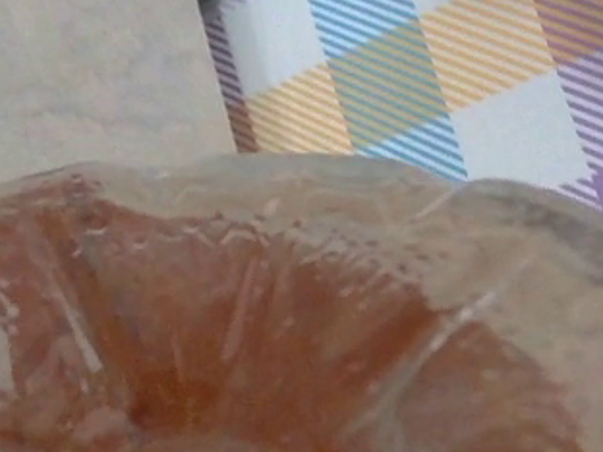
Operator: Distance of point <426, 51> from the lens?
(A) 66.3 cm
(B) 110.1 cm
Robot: A
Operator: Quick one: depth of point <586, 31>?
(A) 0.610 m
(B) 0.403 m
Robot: A
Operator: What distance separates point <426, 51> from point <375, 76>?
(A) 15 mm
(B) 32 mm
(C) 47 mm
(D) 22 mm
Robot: C
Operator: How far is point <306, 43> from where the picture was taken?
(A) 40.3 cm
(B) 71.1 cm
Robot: B
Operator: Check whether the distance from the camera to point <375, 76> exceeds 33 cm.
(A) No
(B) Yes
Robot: B
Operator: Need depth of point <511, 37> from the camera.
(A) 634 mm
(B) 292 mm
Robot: A
